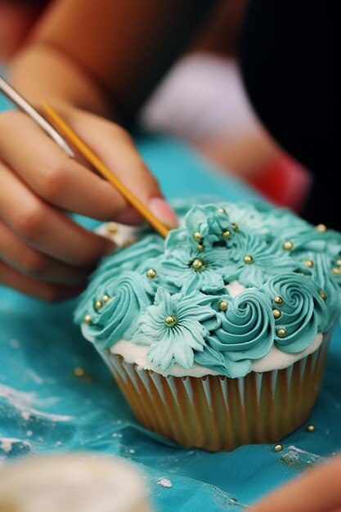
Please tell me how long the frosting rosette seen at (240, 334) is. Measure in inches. 1.0
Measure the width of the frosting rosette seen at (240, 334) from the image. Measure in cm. 1.8
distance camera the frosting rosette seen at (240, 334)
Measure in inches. 11.1
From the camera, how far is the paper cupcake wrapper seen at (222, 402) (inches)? 11.6
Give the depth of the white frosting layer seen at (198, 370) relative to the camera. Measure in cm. 28.2
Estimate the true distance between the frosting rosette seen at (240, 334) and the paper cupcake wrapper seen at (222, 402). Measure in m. 0.025
